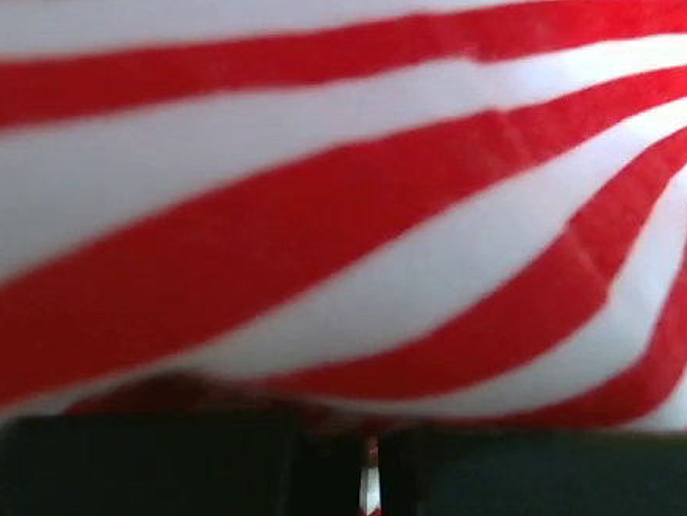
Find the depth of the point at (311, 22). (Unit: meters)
0.060 meters.
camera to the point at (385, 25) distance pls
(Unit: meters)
0.062 meters.
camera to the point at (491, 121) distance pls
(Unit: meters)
0.067 meters.
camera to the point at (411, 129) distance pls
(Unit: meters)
0.062 meters.
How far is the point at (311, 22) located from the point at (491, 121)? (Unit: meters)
0.022 meters.
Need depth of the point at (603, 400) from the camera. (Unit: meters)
0.066 meters.
